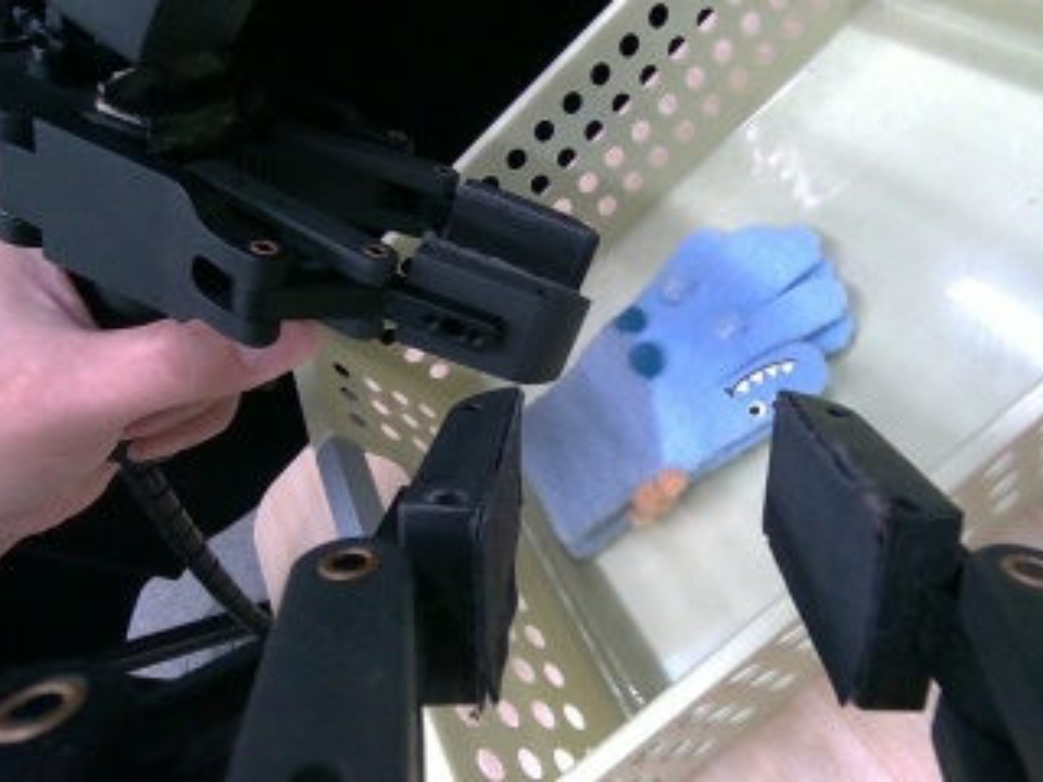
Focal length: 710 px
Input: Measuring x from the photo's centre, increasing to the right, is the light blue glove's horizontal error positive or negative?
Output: Positive
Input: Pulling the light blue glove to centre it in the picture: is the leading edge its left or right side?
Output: Left
